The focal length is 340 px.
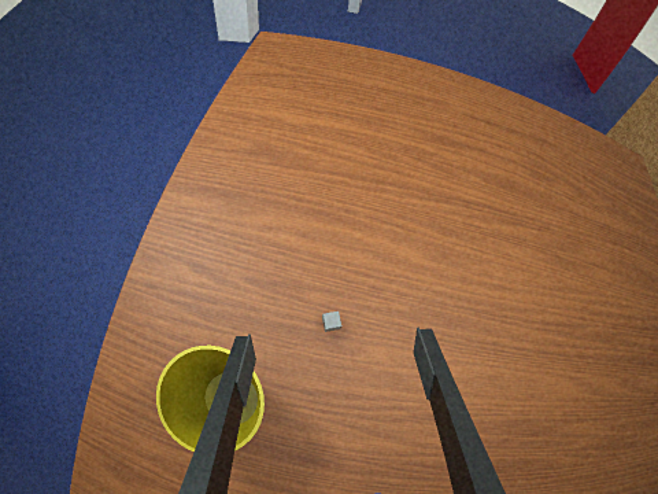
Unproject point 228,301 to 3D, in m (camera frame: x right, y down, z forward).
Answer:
(-0.112, 0.060, 0.363)

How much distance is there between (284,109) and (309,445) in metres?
0.454

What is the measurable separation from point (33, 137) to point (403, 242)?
1.966 metres

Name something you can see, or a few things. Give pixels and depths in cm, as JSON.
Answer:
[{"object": "cube", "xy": [331, 321], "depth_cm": 34.7}, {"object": "cup", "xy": [196, 393], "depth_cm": 29.6}]

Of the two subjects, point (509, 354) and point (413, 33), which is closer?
point (509, 354)

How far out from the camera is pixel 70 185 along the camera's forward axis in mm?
1171

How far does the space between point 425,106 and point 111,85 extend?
174.2 cm

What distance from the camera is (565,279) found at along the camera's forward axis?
412 millimetres

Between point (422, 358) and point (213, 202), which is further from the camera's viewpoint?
point (213, 202)

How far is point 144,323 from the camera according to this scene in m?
0.342

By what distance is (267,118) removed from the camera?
1.568ft

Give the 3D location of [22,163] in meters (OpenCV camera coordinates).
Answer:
(-1.559, -0.423, 1.201)

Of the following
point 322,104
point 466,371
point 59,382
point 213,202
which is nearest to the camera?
point 466,371

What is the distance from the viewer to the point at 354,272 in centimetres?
39.0

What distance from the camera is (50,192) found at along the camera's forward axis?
114.9 centimetres

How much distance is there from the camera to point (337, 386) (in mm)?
336

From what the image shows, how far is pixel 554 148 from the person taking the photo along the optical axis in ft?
1.713

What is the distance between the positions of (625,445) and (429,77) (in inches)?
27.86
